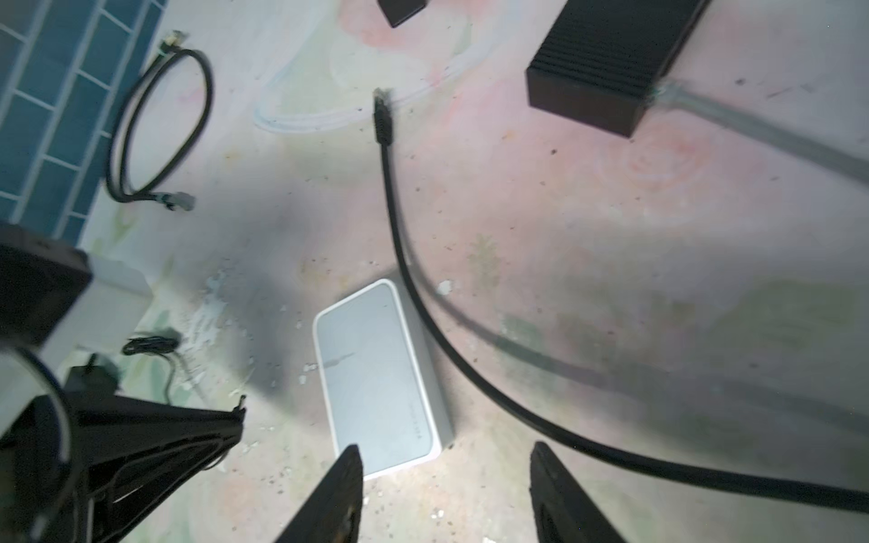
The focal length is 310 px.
Of the gripper's right or left sides in the wrist camera view, which one lacks the network connector?
Answer:
right
Which of the network connector or the switch would a wiper moving downward from the image's top border reach sooner?
Answer:
the network connector
To measure how far the network connector is from the gripper, holding the tape's zero end at the network connector, which way would the tape run as seen from the camera, left or right?
Answer:
right
